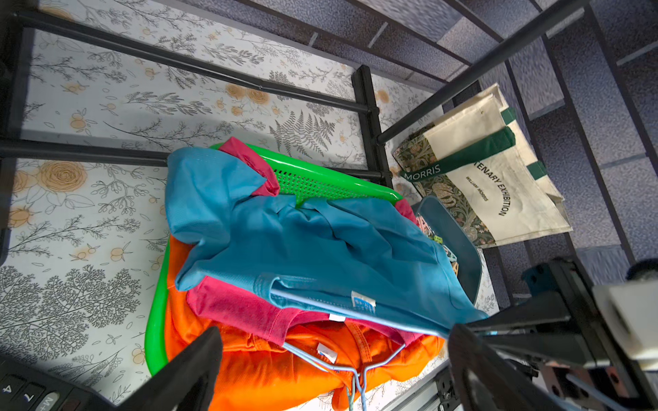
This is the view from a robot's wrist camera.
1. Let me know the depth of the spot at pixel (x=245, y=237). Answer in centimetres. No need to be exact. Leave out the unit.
30
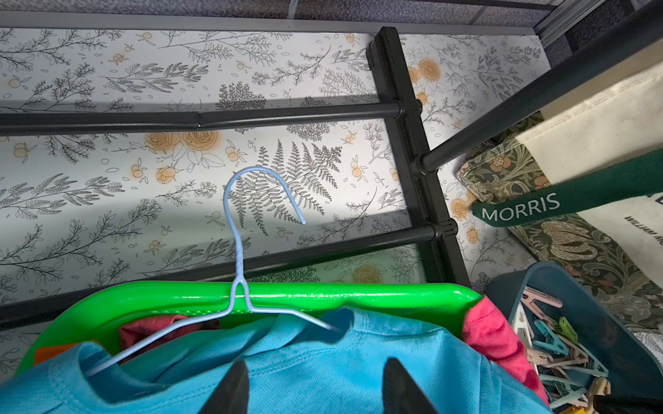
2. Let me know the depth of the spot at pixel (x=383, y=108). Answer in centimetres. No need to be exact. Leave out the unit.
38
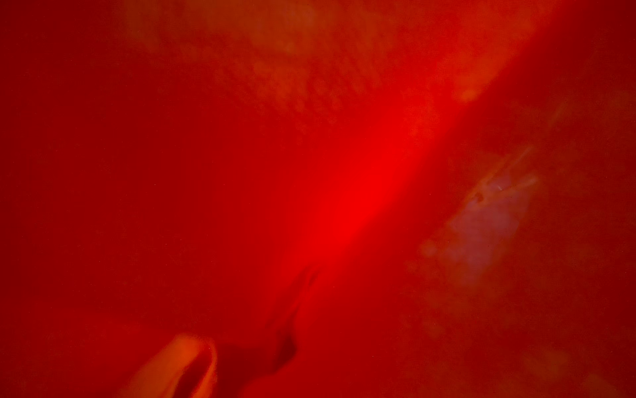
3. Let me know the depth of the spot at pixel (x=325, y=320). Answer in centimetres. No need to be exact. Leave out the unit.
12
